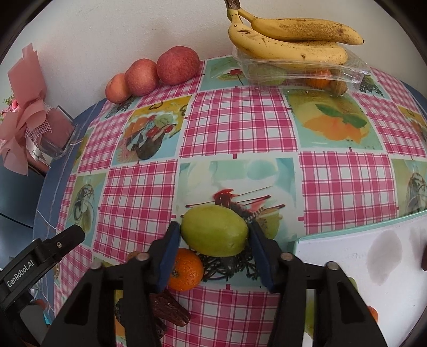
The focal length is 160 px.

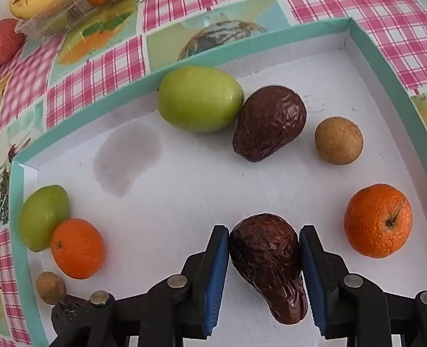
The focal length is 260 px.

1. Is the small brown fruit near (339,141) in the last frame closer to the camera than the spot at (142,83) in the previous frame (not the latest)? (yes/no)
Yes
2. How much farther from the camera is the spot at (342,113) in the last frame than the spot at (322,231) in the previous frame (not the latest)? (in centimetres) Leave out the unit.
2.9
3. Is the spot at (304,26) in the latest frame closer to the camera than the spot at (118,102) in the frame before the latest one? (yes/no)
Yes
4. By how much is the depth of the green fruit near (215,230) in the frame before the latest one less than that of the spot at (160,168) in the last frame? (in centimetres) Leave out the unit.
6.0
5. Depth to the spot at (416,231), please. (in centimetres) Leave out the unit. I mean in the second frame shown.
11.0
